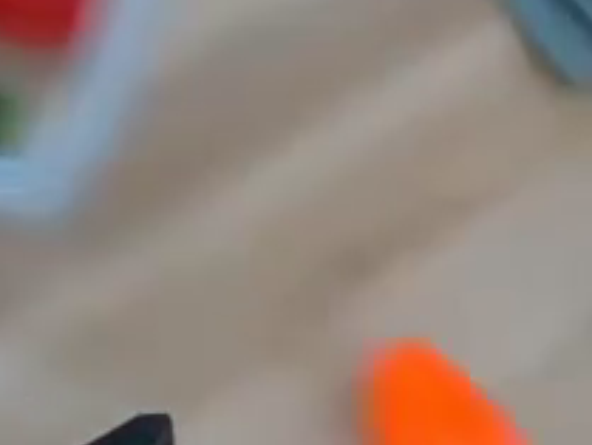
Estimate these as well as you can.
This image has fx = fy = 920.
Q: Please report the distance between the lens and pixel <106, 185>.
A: 24.1 centimetres.
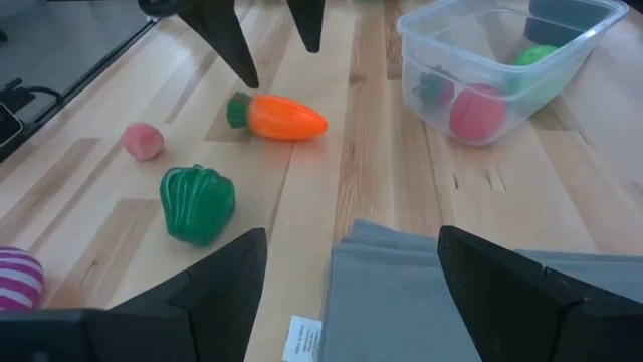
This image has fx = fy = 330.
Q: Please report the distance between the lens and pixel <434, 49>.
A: 24.6 centimetres.
